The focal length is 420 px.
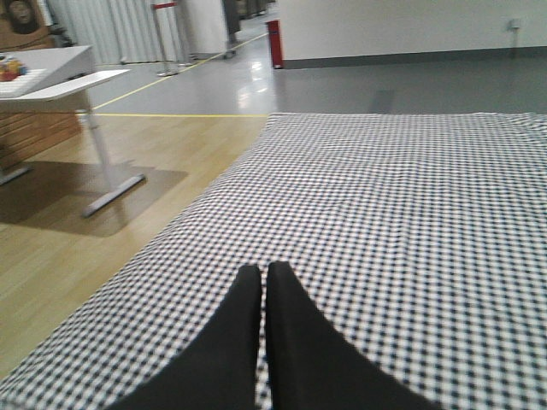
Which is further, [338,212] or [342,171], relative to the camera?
[342,171]

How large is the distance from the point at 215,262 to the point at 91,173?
7.887ft

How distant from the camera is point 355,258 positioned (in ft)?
2.588

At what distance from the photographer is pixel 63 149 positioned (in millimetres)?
3510

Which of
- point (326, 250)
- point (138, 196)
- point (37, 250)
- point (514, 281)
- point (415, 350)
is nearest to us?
point (415, 350)

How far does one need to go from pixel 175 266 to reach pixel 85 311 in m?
0.194

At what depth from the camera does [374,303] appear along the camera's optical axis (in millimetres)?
686

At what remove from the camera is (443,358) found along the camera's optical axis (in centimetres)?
58.5

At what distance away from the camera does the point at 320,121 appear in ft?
4.744

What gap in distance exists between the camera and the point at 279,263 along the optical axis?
0.115 metres

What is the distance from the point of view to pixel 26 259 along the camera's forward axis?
2.049 metres

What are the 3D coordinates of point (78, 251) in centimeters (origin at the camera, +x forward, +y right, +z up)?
(205.7, -90.2, -30.6)

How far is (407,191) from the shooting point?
0.976 meters

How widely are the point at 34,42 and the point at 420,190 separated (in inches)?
133.00

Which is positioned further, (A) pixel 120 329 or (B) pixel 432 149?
(B) pixel 432 149

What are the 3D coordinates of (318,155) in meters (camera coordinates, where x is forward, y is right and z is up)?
(1.194, 0.152, 0.091)

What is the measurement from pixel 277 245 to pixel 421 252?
272 mm

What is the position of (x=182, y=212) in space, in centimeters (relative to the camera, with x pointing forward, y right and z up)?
(111.5, -21.7, -6.4)

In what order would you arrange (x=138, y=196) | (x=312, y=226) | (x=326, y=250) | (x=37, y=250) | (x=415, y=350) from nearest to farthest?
1. (x=415, y=350)
2. (x=326, y=250)
3. (x=312, y=226)
4. (x=37, y=250)
5. (x=138, y=196)

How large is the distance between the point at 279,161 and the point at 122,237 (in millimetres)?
1244

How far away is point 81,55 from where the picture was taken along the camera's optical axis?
2.409 meters

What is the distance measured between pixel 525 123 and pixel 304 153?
0.651m
